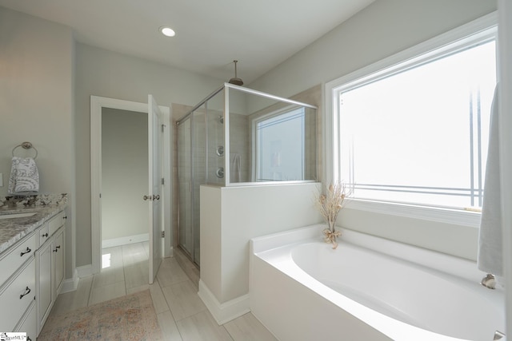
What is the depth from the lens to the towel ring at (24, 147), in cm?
189.7
